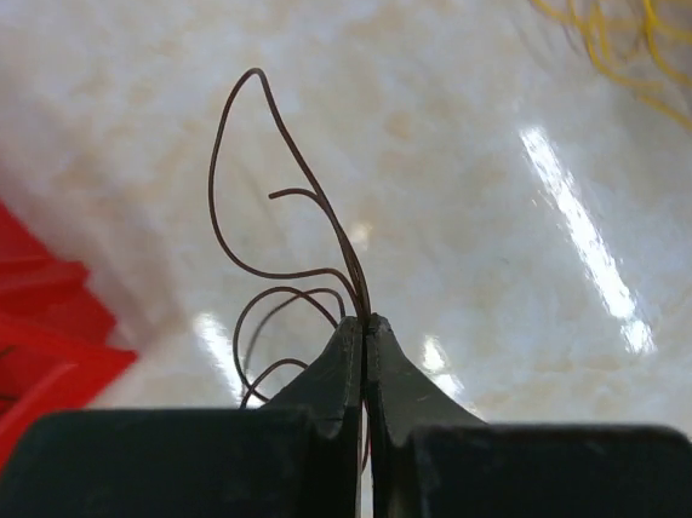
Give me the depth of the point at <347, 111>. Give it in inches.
9.2

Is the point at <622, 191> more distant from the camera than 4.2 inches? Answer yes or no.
yes

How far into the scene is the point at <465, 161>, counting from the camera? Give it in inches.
9.0

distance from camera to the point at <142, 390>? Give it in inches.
10.1

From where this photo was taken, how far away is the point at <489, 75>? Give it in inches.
8.8

